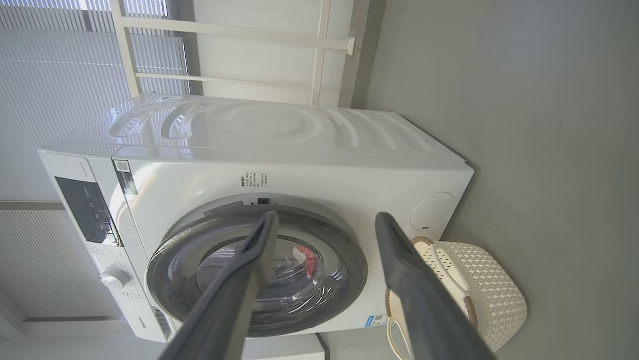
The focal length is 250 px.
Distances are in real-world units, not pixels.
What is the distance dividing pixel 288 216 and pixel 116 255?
0.357m

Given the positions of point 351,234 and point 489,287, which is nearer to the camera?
point 489,287

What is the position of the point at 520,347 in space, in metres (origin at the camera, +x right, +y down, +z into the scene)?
(0.339, 0.282, 0.385)

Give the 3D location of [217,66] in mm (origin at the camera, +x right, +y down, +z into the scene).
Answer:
(-430, -480, 1046)

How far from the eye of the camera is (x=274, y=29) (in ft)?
3.293

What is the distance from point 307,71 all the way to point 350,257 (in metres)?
0.917

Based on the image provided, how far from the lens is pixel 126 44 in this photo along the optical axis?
0.832 metres

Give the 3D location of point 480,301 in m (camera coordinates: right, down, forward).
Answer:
(0.233, 0.177, 0.339)

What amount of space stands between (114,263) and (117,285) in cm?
5.7

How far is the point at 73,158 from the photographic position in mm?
360

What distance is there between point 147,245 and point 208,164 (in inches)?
8.52

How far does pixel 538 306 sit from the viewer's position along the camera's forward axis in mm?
358

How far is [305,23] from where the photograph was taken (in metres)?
1.009

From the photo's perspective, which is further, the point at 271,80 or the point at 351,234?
the point at 271,80

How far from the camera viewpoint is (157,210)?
0.407m

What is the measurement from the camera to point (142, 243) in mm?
442

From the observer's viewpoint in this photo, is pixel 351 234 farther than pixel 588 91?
Yes

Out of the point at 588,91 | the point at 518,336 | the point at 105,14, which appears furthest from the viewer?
the point at 105,14

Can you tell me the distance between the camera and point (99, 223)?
41.9cm

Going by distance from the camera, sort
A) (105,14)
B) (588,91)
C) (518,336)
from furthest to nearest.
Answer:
1. (105,14)
2. (518,336)
3. (588,91)

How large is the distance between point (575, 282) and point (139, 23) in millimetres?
1289

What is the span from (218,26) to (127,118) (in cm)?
64.4

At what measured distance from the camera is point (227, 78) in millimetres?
1074
